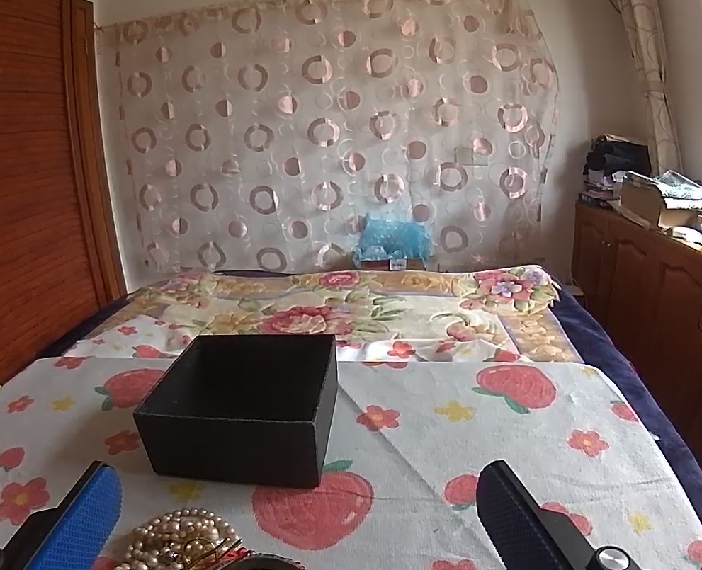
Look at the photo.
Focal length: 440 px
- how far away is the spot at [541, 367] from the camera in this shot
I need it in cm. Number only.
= 41.0
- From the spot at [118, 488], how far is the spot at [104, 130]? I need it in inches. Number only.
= 99.3
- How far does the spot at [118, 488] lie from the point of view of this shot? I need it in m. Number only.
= 0.093
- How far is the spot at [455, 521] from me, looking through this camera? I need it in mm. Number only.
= 236
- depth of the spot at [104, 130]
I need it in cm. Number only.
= 204.9
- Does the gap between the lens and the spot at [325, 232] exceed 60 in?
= Yes
